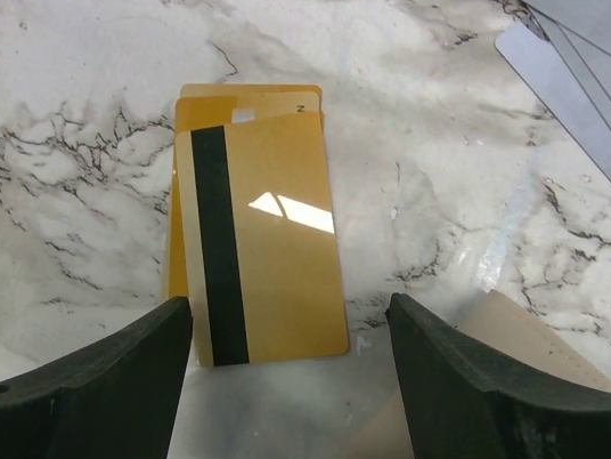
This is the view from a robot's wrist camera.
distance from camera to point (355, 356) (centimetres): 15.2
point (557, 286)/point (22, 254) closer to camera: point (557, 286)
point (560, 27) camera range (centimetres): 15.6
